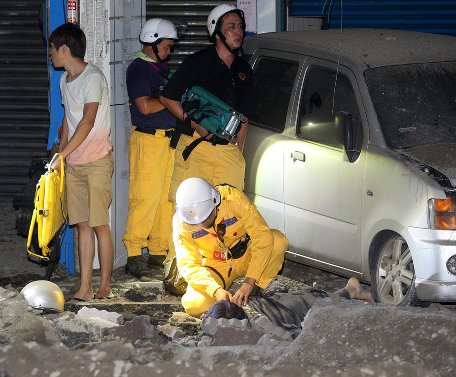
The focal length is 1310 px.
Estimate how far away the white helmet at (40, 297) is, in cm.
943.7
